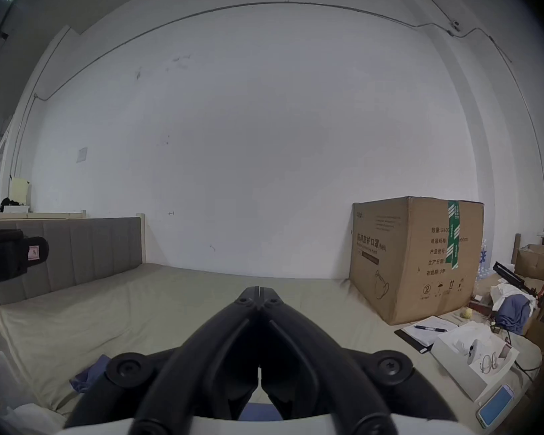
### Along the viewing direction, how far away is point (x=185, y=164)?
123.8 centimetres

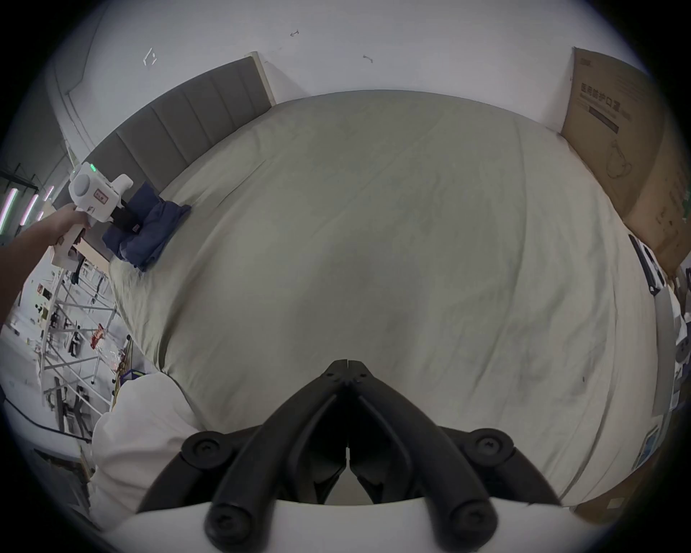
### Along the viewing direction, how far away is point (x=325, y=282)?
20.5 centimetres

